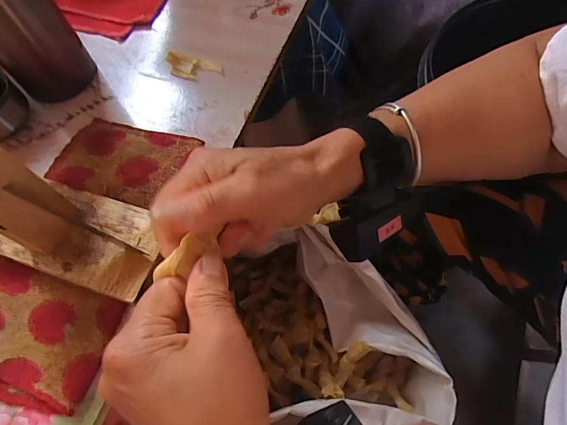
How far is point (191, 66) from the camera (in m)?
0.40
